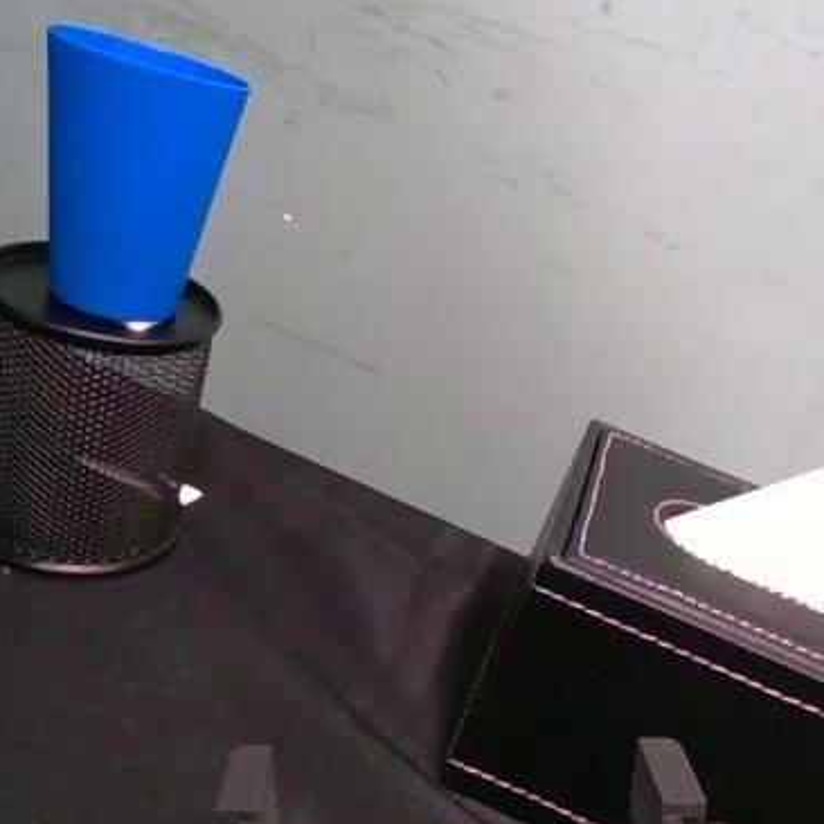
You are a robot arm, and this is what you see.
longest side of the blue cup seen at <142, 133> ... 3.7 in
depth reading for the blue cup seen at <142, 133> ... 10.3 in
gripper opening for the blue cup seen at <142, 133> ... 2.0 in
